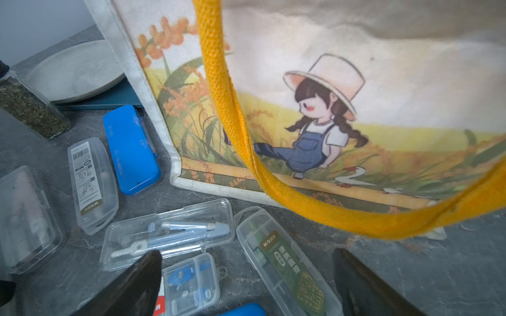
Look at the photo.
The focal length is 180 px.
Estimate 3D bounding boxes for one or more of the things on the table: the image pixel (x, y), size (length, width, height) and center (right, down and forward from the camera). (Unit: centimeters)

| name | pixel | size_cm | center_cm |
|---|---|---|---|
| clear plastic case | [93, 179] | [13.2, 4.9, 2.0] | [-20.8, 2.7, 22.9] |

